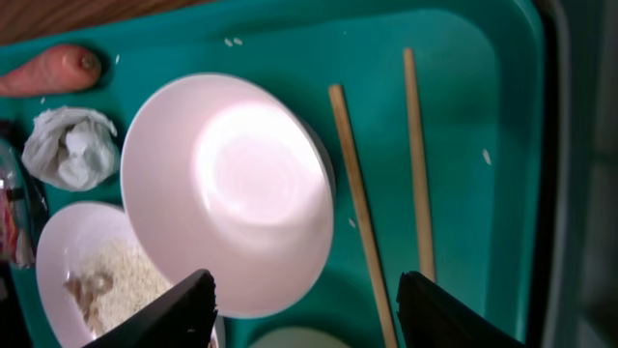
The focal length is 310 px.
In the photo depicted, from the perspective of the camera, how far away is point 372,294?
18.3 cm

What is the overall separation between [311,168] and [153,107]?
3.41 inches

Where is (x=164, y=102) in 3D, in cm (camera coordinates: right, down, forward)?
(-6.9, -3.4, 15.2)

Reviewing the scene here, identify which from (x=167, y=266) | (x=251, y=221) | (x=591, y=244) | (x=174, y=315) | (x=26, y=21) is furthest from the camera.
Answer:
(x=26, y=21)

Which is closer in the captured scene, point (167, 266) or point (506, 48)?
point (506, 48)

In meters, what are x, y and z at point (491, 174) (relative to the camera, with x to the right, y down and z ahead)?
(0.089, 0.001, 0.149)

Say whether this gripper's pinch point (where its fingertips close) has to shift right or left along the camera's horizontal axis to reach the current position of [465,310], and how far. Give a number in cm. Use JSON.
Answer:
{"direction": "right", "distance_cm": 3.5}

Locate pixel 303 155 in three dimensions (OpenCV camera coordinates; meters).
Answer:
(-0.001, -0.010, 0.177)

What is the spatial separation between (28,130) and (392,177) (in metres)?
0.299

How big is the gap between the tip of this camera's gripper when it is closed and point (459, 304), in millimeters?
43

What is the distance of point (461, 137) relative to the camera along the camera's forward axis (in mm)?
150

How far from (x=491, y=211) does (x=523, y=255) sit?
0.077 ft

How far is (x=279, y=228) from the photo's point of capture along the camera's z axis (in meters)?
0.190

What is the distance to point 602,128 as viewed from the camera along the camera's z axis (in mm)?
100

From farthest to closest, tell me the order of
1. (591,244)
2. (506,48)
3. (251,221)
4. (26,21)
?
(26,21), (251,221), (506,48), (591,244)

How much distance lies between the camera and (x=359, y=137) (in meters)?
0.167

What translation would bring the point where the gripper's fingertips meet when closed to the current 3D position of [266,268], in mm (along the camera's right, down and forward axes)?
(-22, 19, 81)

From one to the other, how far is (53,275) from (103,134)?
0.523 ft

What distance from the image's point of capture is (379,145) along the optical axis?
0.165 meters

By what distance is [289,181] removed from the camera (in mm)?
183

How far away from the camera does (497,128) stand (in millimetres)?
144

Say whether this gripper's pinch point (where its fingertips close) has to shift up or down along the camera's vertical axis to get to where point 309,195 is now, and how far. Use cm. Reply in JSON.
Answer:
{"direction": "up", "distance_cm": 2.2}

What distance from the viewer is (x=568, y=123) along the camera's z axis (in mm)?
113

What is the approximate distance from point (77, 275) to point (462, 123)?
1.047ft

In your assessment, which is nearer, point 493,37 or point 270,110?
point 493,37
